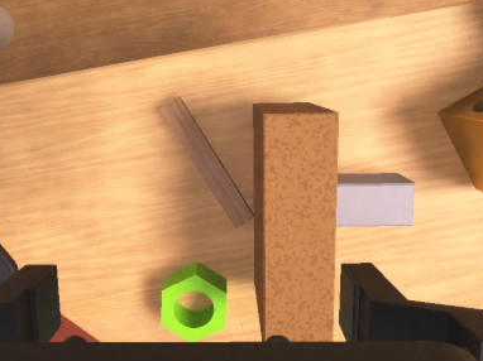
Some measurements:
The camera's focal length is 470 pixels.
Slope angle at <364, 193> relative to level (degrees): 0
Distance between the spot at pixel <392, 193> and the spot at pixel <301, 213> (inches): 3
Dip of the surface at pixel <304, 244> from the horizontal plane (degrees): 0
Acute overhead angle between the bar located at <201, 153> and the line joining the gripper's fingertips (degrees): 59
